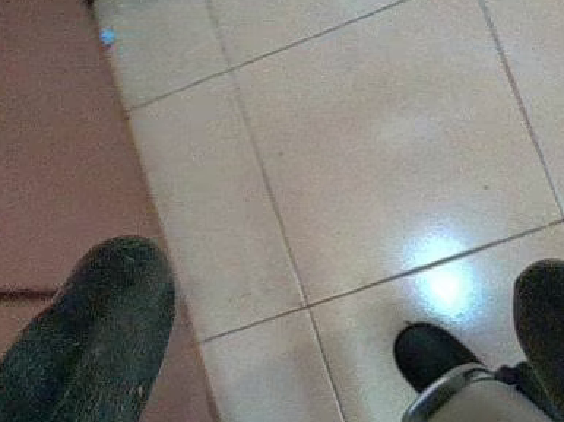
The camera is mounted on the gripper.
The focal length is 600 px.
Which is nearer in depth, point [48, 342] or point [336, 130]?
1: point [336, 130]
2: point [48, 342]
2
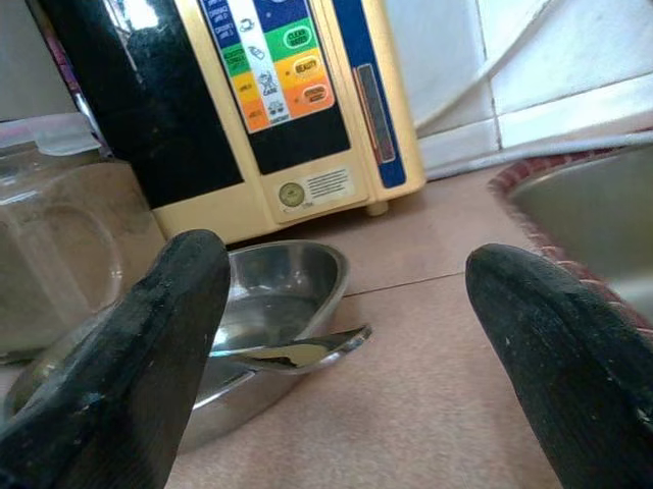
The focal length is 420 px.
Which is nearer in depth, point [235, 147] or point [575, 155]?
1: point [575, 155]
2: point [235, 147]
2
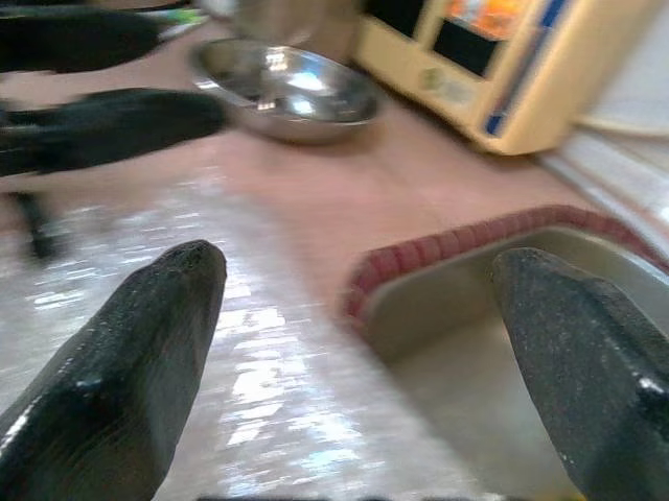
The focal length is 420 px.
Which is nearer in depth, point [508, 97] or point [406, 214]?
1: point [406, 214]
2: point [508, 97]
1
